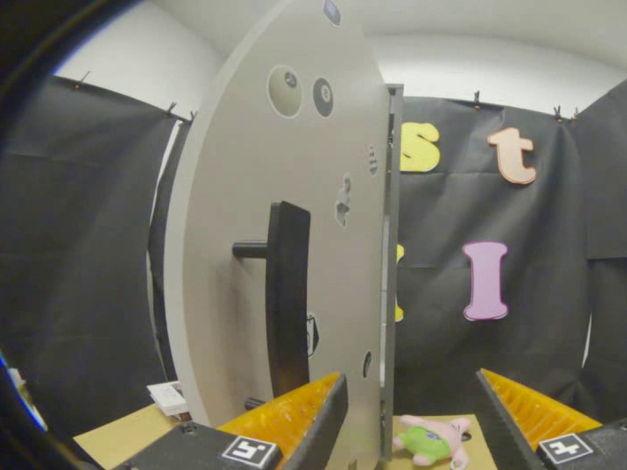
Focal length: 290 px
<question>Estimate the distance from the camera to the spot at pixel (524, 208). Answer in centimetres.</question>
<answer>78.5 centimetres</answer>
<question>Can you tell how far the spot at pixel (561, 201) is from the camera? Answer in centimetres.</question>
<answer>73.8 centimetres</answer>
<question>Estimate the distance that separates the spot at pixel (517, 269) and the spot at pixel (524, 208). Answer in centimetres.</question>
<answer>25.1 centimetres</answer>
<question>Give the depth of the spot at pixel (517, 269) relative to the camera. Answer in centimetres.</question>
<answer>77.0 centimetres</answer>
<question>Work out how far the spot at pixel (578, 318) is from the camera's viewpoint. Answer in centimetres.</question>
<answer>63.7 centimetres</answer>
